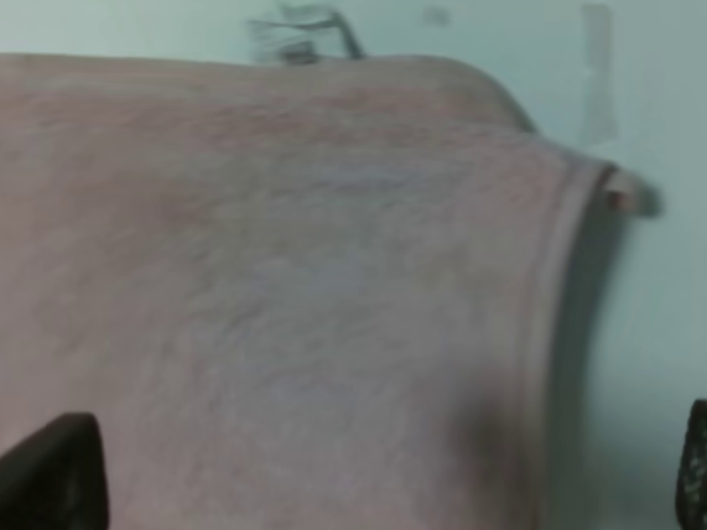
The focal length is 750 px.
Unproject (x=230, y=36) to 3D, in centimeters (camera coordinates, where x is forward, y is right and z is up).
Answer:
(24.9, -4.0, 7.5)

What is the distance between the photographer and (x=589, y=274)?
239 mm

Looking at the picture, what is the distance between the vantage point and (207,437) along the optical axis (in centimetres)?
22.5

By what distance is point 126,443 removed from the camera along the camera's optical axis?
0.228 metres

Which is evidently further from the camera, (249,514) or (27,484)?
(249,514)

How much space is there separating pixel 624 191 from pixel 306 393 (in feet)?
0.356

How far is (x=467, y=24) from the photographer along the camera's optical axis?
0.241 metres

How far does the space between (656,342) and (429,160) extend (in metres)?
0.096

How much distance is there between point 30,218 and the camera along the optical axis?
0.751ft

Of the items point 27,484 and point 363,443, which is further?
point 363,443

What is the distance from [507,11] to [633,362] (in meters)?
0.118

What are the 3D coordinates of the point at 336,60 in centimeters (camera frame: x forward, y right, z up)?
(22.7, -0.5, 6.1)

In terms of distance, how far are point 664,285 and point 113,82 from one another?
0.180 m

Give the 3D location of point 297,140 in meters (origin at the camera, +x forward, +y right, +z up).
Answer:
(0.216, -0.016, 0.036)

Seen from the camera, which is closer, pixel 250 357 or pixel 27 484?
pixel 27 484

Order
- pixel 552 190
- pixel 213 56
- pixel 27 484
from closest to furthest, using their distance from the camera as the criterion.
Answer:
pixel 27 484, pixel 552 190, pixel 213 56

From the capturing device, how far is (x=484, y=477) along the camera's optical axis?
0.212 m

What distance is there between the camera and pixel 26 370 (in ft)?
0.756

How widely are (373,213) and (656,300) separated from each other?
9.6 centimetres

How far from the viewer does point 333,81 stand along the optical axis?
22.3 cm

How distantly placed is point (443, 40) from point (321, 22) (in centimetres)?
4.0

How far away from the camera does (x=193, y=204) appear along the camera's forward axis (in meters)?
0.221

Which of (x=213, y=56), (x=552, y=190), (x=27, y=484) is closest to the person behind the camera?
(x=27, y=484)
